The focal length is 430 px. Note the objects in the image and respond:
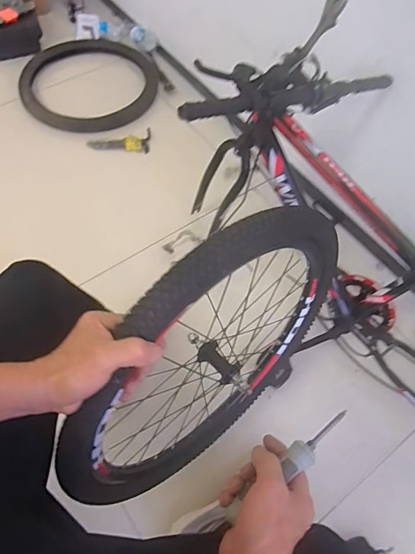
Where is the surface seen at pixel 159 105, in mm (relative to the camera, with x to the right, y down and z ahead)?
(-168, -593, 1477)

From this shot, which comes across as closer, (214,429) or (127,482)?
(127,482)

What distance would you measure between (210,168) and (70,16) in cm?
119.0

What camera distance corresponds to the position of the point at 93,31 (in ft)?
5.40

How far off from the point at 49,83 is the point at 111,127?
0.32m

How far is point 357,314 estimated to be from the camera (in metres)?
0.96

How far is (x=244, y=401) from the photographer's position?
84.0 centimetres

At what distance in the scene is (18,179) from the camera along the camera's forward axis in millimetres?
1415

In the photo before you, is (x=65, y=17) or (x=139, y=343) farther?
(x=65, y=17)

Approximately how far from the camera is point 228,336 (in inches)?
26.60

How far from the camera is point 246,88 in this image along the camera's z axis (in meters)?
0.69

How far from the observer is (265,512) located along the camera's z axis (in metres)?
0.40

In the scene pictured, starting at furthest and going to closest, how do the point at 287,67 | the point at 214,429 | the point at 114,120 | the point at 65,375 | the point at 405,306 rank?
the point at 114,120 > the point at 405,306 > the point at 214,429 > the point at 287,67 > the point at 65,375

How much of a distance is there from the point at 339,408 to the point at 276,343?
1.036 ft

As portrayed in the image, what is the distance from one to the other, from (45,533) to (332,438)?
72.3 centimetres

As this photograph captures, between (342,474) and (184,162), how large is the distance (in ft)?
3.19

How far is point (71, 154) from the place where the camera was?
1418 mm

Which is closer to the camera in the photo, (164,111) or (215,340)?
(215,340)

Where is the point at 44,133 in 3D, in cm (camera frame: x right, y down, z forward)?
(-55.4, -48.9, 144.9)

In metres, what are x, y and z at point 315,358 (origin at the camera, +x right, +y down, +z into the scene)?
(0.271, 0.204, 1.071)

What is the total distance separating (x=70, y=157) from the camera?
1412mm

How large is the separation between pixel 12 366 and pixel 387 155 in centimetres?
97.5

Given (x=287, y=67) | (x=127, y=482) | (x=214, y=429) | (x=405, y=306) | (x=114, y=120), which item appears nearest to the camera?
(x=127, y=482)
